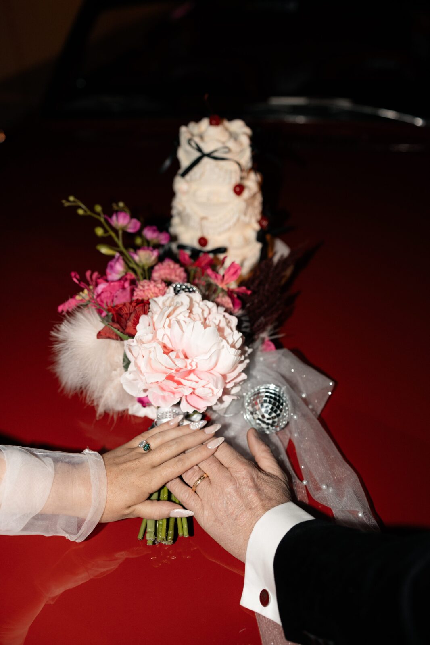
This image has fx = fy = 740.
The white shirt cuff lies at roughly 72 cm from the camera.
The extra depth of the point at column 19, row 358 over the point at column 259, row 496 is 25 cm.
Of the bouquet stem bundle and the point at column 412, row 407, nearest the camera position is the bouquet stem bundle.
